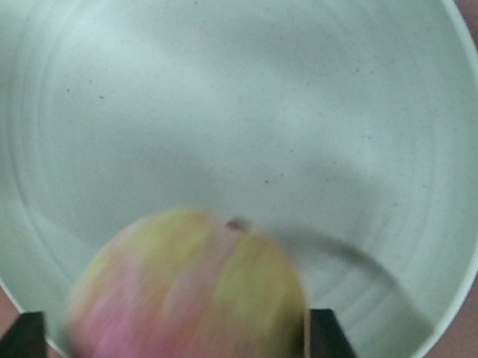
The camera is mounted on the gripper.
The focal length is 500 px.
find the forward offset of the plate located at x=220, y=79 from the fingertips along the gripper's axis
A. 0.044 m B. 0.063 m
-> A. 0.044 m
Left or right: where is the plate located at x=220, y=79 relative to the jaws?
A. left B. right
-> B. right
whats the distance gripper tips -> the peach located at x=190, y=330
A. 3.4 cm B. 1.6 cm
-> A. 3.4 cm
